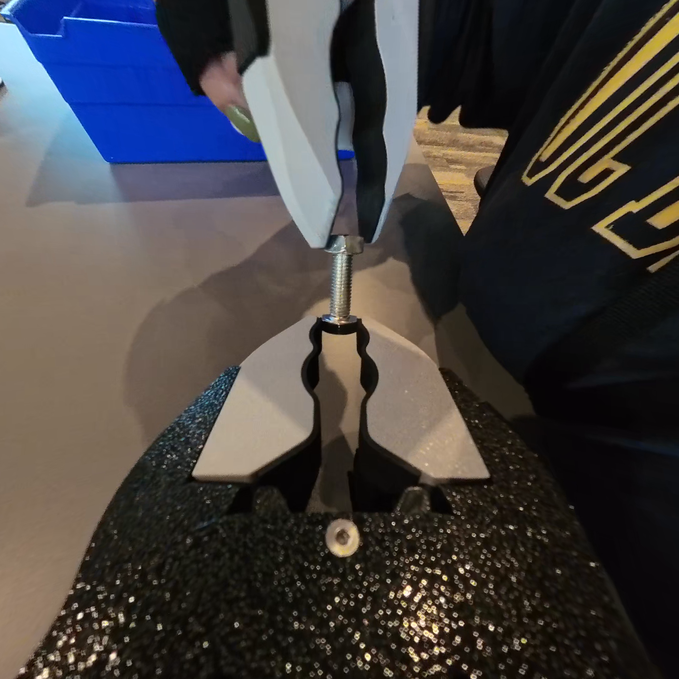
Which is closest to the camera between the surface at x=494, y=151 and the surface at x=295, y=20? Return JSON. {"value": "surface at x=295, y=20"}
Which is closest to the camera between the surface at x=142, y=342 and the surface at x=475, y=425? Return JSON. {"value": "surface at x=475, y=425"}
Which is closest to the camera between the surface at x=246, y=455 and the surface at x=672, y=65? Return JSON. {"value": "surface at x=246, y=455"}
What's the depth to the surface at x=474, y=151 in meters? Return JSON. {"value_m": 2.058}
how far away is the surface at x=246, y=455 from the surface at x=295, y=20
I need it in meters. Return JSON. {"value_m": 0.118}
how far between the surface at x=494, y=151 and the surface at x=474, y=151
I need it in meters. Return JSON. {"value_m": 0.185}
